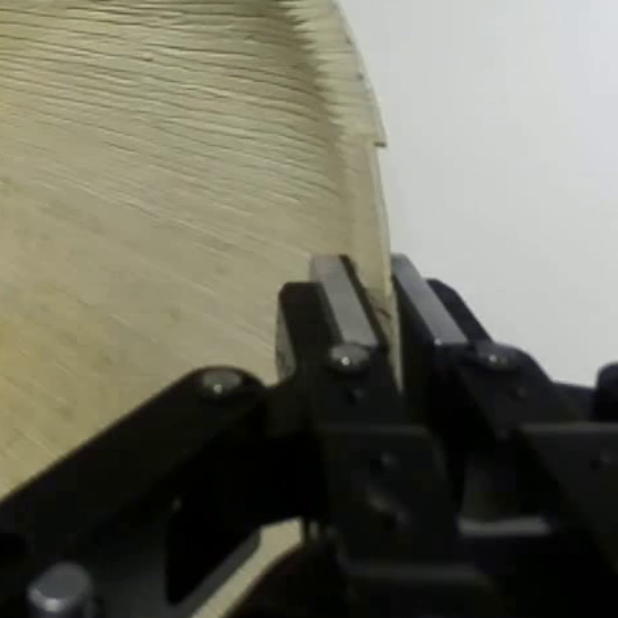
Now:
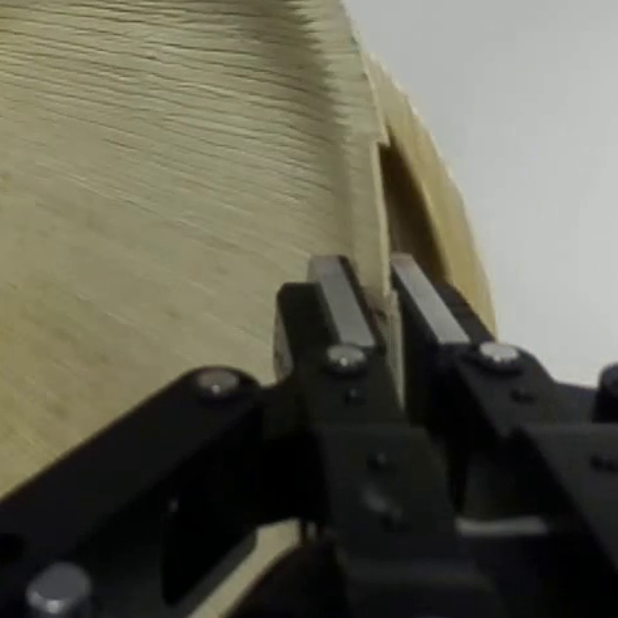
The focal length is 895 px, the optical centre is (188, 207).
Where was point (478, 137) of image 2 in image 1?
[415, 220]
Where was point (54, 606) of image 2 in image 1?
on the gripper
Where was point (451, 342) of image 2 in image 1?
on the gripper
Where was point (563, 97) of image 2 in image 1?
[467, 189]
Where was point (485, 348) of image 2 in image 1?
on the gripper
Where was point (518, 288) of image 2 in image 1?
hidden
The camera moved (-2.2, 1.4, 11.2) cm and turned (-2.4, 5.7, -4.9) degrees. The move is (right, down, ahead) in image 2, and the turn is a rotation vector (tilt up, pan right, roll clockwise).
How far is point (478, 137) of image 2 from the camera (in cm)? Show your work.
Same point in image 1: (415, 220)
Lens distortion: small
Corrected for the turn = (415, 220) rotated by (2.4, -5.7, 4.9) degrees = (322, 198)
Shift in x = 322 - 478 = -156 px
Pixels from centre = 322 - 188 = 134 px
Depth = (focal length * move right - pixels from centre * move ahead) / shift = (895 * (-2.2) - 134 * 11.2) / (-156) = (-1969 - 1500.8) / (-156) = -3469.8 / (-156) = 22.2 cm
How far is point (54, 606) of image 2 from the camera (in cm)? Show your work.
Same point in image 1: it moves with the camera, so can't triangulate
Estimated depth: about 8.4 cm
